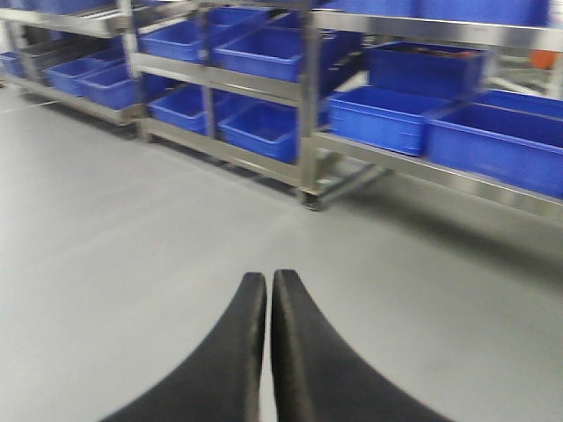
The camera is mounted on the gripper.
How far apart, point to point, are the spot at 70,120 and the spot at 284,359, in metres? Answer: Around 3.586 m
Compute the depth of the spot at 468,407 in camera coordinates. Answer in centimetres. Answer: Around 101.2 cm
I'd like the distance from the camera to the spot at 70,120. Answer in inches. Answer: Around 129.8 in
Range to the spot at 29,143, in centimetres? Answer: Around 288.2 cm
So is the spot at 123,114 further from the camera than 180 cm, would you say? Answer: Yep
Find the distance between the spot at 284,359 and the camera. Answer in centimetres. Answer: Around 9.2 cm
